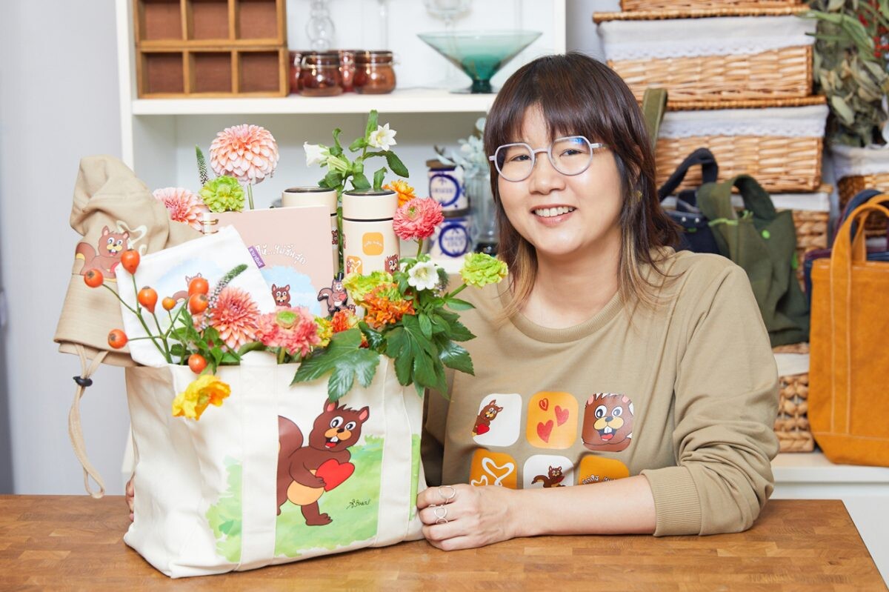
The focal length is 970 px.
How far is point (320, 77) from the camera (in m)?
2.158
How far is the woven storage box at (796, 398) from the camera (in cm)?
213.9
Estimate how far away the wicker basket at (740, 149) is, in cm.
223.2
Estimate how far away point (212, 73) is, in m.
2.203
